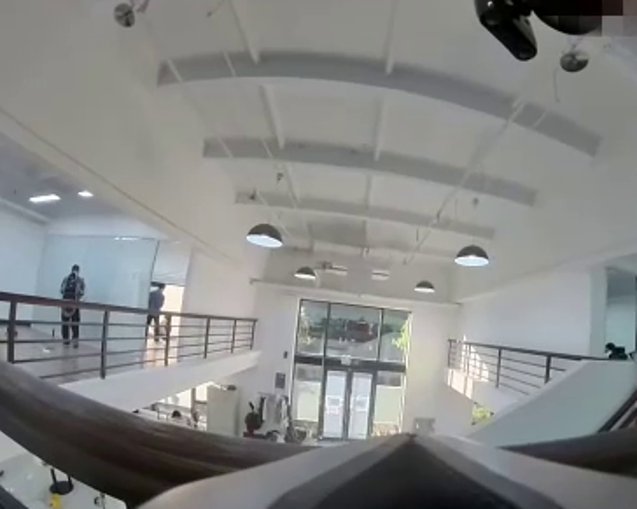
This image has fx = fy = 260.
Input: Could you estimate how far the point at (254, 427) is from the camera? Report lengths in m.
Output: ~5.11 m
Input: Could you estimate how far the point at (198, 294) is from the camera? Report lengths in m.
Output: ~4.08 m
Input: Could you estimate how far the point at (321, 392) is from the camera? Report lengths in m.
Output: ~5.08 m
